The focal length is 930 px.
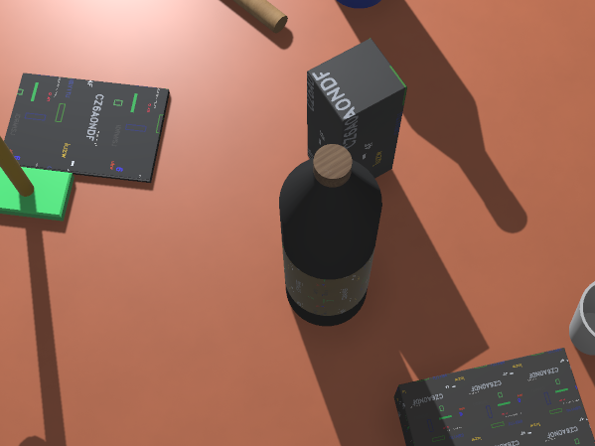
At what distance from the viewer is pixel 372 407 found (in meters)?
0.960

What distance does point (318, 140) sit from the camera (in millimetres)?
992

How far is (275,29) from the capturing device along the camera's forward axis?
1.118m

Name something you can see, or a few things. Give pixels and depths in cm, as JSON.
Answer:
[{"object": "box", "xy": [357, 106], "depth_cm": 88.4}, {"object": "bottle", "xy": [329, 235], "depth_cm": 76.8}]

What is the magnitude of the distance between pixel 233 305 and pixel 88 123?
274mm

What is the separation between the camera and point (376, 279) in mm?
1012

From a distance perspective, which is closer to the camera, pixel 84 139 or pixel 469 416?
pixel 469 416

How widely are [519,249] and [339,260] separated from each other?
302mm

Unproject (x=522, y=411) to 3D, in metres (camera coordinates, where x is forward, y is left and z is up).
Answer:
(0.896, -0.218, -0.183)

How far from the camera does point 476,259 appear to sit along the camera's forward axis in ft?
3.343

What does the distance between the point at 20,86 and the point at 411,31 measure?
1.532ft

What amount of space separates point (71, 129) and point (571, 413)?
625 millimetres

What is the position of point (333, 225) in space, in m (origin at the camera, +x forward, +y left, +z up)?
(0.761, -0.029, -0.002)

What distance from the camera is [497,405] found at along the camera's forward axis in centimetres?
89.9

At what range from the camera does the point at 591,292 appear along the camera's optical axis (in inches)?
36.87

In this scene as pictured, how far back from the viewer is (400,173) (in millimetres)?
1060
